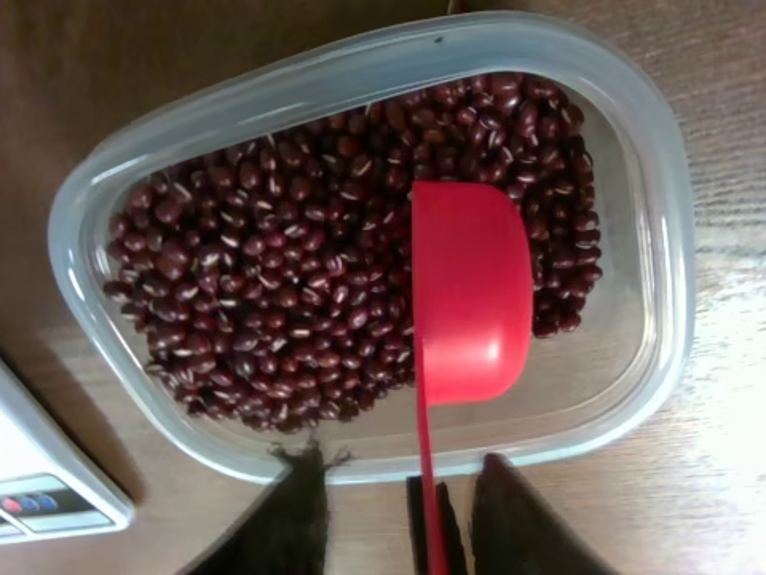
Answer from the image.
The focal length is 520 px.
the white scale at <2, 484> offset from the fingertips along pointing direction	0.143 m
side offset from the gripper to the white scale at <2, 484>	0.230 m left
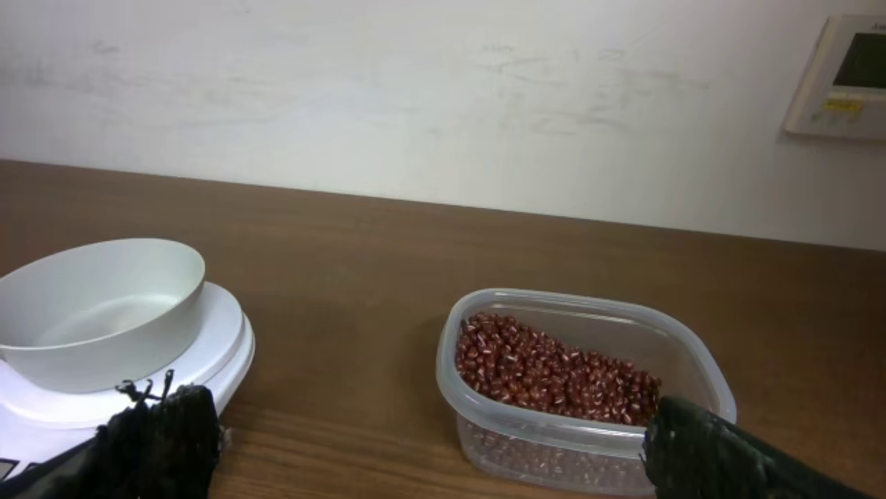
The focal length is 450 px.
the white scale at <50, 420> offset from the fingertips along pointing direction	0.113 m
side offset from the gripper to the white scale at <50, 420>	0.218 m left
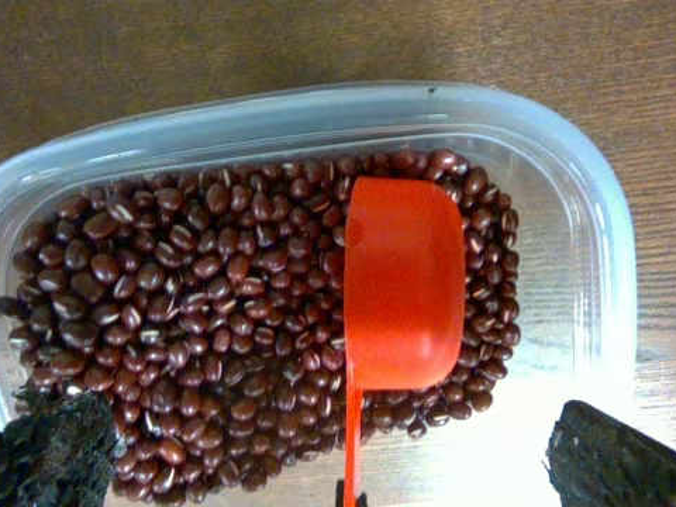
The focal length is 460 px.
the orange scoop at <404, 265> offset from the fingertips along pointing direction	0.023 m
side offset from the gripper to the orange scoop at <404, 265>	0.015 m right
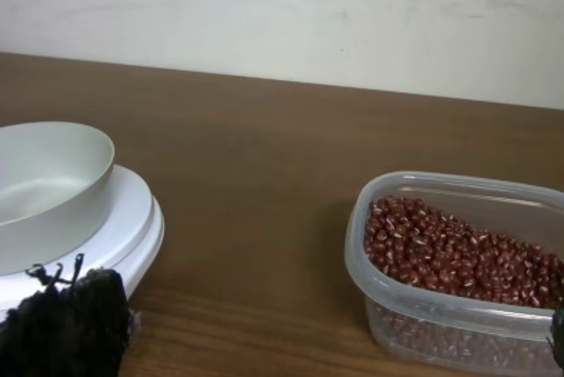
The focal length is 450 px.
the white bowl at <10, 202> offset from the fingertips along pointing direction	0.194 m
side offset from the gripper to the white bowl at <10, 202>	0.242 m left
